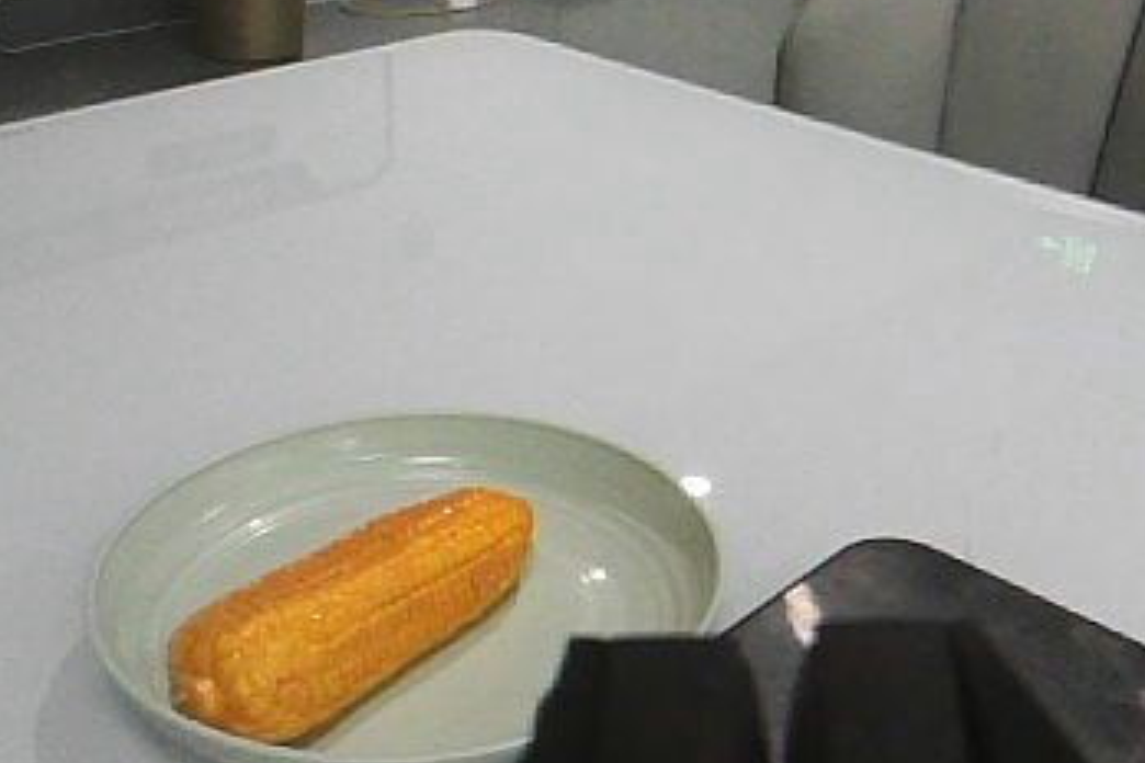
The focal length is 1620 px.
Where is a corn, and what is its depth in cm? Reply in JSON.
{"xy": [350, 606], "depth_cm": 47.1}
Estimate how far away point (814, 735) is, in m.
0.101
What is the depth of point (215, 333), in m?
0.724
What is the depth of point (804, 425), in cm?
68.0
